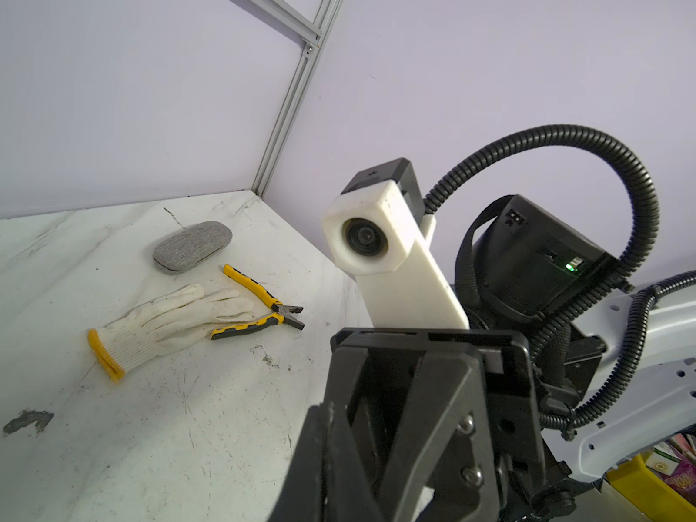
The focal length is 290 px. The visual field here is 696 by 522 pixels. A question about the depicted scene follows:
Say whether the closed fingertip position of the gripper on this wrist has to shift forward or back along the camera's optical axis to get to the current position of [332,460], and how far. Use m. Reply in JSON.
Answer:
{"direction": "back", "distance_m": 0.024}

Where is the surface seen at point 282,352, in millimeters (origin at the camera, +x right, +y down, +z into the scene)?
(-106, 134, 460)

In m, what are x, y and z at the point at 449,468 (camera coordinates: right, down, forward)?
(0.040, 0.079, 0.123)

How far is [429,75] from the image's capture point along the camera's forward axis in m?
0.620

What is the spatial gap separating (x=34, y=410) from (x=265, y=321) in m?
0.267

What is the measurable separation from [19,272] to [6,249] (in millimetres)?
41

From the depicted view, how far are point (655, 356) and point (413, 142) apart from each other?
1.787 ft

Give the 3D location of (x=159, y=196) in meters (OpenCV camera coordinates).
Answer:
(-0.395, -0.125, 0.583)

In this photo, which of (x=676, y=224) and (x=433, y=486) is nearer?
(x=433, y=486)

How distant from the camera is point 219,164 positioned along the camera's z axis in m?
0.676

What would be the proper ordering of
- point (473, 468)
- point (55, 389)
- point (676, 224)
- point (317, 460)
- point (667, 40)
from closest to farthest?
point (317, 460), point (473, 468), point (55, 389), point (667, 40), point (676, 224)

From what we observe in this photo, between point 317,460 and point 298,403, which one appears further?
point 298,403

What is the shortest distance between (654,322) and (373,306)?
226 mm

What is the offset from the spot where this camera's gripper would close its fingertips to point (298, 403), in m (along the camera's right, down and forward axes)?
(-0.064, 0.139, 0.318)

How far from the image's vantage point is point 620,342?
0.726ft

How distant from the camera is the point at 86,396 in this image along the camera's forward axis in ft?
0.935

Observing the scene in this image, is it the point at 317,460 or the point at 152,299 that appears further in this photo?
the point at 152,299

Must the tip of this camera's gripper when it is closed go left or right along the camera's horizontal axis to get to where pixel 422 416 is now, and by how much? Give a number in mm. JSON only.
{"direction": "right", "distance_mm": 34}

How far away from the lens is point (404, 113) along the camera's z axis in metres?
0.658

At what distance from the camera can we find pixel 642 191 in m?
0.129

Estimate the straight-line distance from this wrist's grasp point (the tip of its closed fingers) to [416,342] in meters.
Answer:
0.064

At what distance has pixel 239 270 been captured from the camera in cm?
54.1

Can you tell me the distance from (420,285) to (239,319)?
1.221 ft

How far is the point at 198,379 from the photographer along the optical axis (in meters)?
0.360

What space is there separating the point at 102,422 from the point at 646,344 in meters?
0.472

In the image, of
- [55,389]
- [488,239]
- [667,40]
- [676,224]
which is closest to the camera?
[488,239]

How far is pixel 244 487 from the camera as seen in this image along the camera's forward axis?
0.308 meters
